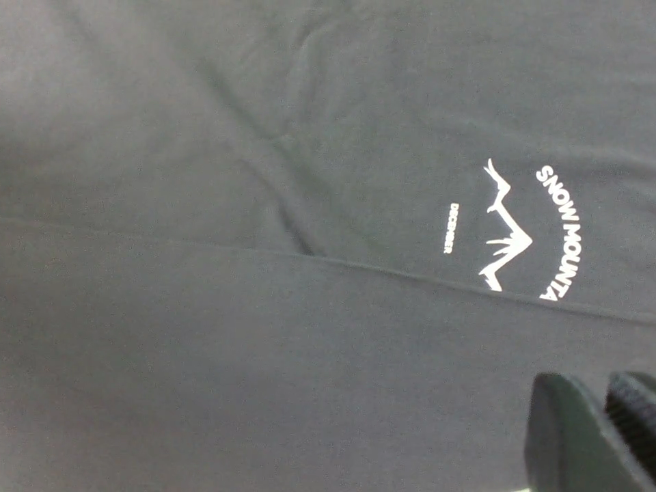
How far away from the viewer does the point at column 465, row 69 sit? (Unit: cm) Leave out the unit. 37.4
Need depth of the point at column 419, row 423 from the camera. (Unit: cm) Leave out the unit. 32.1
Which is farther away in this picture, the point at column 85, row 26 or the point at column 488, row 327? point at column 85, row 26
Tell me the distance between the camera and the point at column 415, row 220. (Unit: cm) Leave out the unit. 35.0
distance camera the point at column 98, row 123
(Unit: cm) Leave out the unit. 38.0
